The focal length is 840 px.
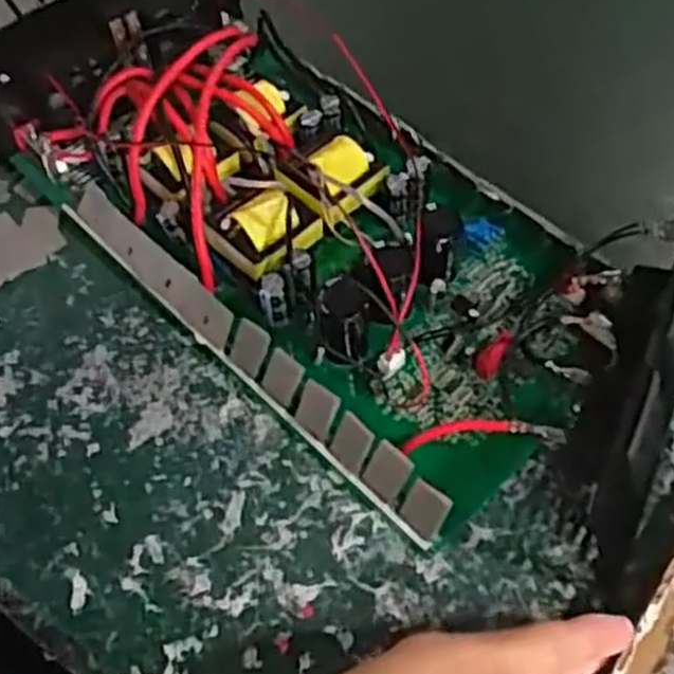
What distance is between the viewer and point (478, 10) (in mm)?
698

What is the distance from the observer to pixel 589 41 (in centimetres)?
77.0

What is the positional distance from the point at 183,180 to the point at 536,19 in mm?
430

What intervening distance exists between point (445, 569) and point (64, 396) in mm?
203

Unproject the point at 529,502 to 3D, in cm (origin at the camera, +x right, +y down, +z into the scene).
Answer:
(8.5, 7.3, 38.3)

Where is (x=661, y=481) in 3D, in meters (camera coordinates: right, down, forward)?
(0.144, 0.064, 0.383)

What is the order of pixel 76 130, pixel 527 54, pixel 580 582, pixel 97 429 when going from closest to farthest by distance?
pixel 580 582 → pixel 97 429 → pixel 76 130 → pixel 527 54

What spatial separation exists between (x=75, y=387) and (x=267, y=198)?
136 mm

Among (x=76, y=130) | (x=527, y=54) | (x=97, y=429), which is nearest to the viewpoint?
(x=97, y=429)

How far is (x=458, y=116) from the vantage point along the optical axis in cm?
82.2

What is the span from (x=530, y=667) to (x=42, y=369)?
27.3 cm

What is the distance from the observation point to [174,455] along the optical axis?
1.326 ft

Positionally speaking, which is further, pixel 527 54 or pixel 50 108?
pixel 527 54

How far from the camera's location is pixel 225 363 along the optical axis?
423 millimetres

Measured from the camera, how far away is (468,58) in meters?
0.749

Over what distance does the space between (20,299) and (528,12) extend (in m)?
0.501

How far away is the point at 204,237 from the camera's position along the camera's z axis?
43.9 centimetres

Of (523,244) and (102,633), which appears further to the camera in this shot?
(523,244)

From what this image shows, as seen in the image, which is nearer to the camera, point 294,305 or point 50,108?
point 294,305

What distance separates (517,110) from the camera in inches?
32.59

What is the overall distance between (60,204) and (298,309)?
0.533 ft

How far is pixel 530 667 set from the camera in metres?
0.290

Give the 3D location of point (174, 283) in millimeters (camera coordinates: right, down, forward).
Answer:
(-84, -28, 432)
